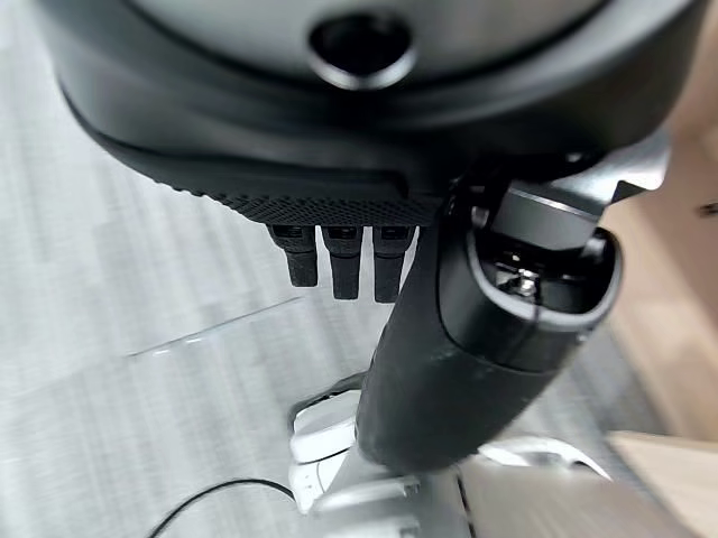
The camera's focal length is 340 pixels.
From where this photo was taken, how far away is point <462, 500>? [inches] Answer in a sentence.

From the viewpoint of this photo, point <462, 500> is 4.8 in away.

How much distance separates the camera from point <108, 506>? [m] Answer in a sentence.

From the viewpoint of this photo, point <108, 506> is 0.519 m away.

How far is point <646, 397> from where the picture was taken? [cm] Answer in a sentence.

Seen from the camera, point <646, 397> lies at a depth of 57.9 cm.

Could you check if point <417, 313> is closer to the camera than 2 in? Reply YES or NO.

NO

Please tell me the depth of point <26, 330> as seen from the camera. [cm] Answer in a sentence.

The depth of point <26, 330> is 57.3 cm.

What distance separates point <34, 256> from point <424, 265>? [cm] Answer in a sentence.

Going straight from point <34, 256> to point <424, 265> covers 81.8 cm.

